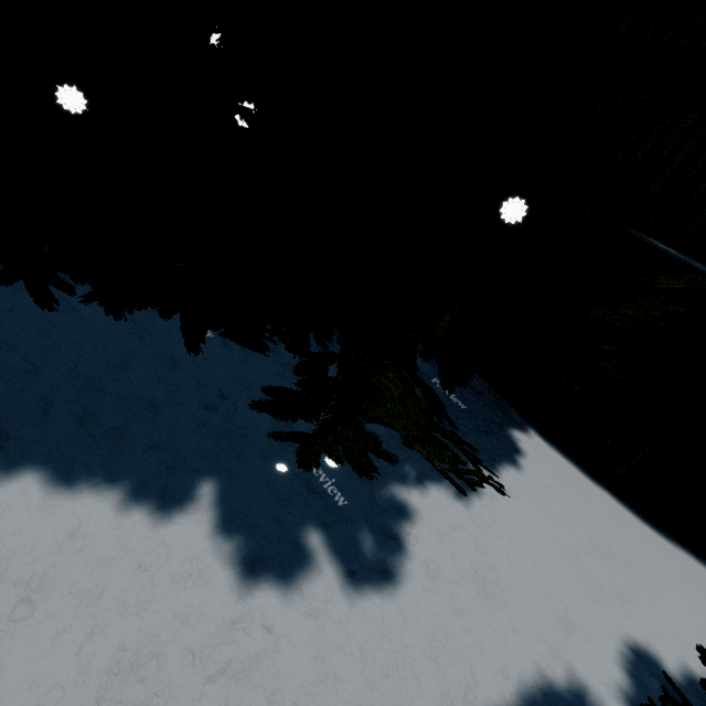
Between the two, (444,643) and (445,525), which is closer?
(444,643)

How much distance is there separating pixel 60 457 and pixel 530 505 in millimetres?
4722

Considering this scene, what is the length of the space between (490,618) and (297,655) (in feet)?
5.60

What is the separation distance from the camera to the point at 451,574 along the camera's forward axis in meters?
3.21

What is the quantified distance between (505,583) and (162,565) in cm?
299

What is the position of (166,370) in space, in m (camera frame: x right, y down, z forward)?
(-1.99, 0.18, 3.76)

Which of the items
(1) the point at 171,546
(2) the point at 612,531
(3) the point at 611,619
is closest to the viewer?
(1) the point at 171,546

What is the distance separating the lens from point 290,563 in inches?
110

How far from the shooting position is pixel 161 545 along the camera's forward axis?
2590 millimetres

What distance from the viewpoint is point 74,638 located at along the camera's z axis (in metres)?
2.09

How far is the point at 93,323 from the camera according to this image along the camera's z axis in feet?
12.7

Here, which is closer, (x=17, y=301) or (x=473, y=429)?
(x=17, y=301)

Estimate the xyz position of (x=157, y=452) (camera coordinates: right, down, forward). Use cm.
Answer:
(-171, 87, 308)

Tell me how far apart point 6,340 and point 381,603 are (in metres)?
4.15

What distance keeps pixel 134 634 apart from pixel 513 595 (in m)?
3.08

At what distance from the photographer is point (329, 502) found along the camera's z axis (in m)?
3.31

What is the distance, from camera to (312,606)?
8.67 feet

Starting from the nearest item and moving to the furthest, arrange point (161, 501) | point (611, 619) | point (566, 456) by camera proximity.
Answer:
point (161, 501) < point (611, 619) < point (566, 456)

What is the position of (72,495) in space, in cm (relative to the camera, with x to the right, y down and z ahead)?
(-208, 106, 262)

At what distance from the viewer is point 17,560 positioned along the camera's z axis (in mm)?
2248

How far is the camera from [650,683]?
3.13 m

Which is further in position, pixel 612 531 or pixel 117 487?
pixel 612 531

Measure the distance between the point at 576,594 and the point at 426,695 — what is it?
200 centimetres
